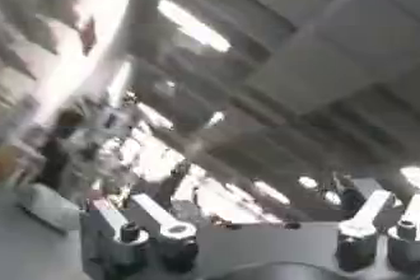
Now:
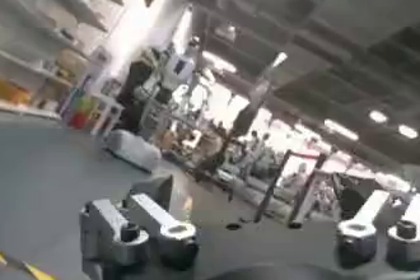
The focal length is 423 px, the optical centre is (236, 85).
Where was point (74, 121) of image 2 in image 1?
out of view
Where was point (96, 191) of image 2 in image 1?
out of view
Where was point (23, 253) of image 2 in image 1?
out of view
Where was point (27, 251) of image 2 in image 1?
out of view
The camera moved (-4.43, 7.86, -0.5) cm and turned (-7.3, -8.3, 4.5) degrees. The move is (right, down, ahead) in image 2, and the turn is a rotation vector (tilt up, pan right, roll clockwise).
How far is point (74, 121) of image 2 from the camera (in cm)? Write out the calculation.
In image 1: out of view, so can't triangulate
Estimated depth ≈ 455.5 cm
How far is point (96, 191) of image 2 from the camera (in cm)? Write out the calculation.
In image 1: out of view, so can't triangulate
Estimated depth ≈ 240.8 cm
